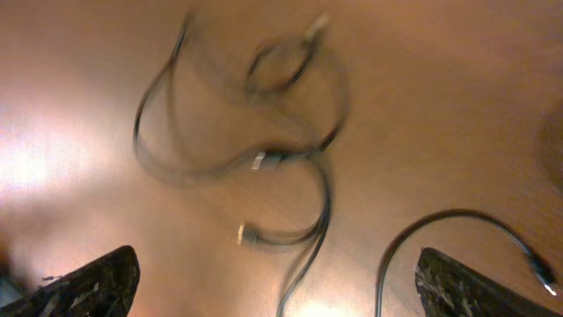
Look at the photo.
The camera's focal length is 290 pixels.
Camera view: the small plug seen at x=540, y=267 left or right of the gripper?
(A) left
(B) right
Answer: (B)
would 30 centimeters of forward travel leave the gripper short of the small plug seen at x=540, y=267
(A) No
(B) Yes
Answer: (A)
